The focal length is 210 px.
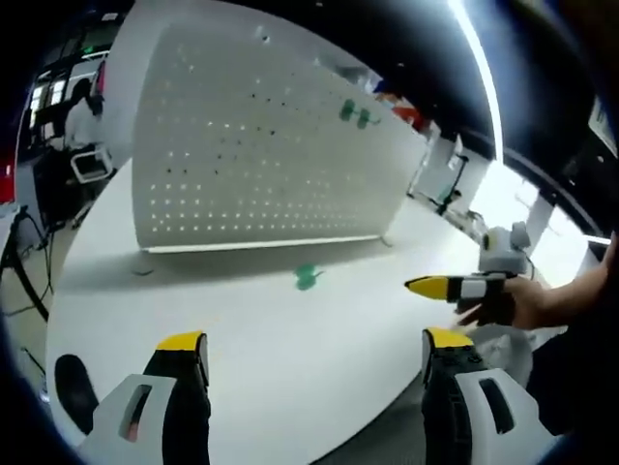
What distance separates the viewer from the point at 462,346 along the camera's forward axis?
0.239 feet

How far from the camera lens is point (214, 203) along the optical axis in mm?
316

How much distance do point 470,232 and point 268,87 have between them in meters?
3.687

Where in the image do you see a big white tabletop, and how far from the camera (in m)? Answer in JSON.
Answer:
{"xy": [291, 358], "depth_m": 0.241}

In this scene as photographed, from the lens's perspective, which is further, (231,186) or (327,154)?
(327,154)

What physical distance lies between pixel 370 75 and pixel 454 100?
1790 millimetres

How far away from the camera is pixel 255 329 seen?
10.29 inches

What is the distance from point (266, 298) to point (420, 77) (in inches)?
155.80

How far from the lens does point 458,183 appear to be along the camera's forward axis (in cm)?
422.0

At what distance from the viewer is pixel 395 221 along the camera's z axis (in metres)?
0.958

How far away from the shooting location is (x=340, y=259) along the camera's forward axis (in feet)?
1.637

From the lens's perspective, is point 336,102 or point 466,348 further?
point 336,102

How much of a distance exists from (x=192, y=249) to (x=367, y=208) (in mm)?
449

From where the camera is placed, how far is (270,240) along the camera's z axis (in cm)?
43.5

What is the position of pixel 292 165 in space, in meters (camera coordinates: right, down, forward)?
(-0.037, -0.130, 0.355)

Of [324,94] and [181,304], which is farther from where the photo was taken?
[324,94]

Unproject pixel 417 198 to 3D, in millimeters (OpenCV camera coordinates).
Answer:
(1186, -445, 2098)

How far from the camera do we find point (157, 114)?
180 mm
